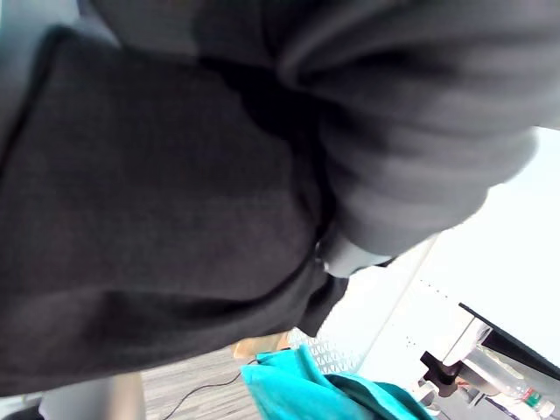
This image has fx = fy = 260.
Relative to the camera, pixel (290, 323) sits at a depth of 9.6 cm.
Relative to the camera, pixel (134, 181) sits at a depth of 6.4 cm.
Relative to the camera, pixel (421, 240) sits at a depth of 7.7 cm.
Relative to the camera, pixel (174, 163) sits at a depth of 6.8 cm.
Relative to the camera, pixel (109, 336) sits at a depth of 6.8 cm.
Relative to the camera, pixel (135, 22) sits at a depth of 6.0 cm.
